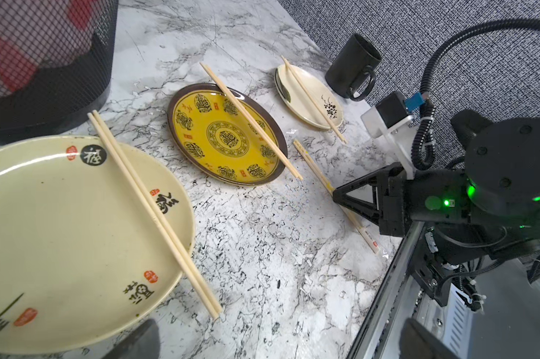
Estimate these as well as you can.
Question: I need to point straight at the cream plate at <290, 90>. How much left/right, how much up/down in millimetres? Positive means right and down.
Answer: (27, -45)

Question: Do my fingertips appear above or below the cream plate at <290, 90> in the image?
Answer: below

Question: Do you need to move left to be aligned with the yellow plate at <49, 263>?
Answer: yes

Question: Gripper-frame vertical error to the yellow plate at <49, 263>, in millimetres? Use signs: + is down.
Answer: 22

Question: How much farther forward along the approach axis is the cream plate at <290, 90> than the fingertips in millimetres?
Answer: 402

